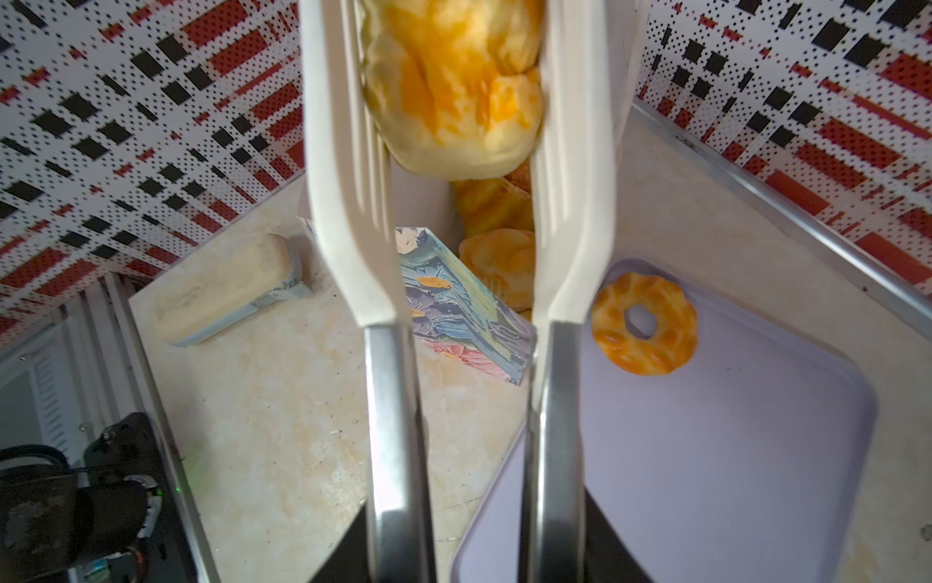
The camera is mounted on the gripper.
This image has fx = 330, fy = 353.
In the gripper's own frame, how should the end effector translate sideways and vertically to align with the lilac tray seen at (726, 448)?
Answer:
right 246 mm, then down 184 mm
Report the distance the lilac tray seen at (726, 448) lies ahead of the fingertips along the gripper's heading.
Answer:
roughly 149 mm
